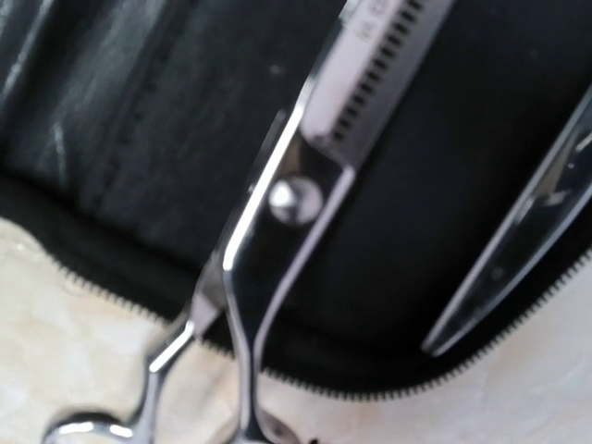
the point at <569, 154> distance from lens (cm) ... 7.4
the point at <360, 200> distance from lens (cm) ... 8.7
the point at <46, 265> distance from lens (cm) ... 9.9
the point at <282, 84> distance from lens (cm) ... 7.5
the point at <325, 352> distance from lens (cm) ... 9.8
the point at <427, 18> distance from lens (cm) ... 6.1
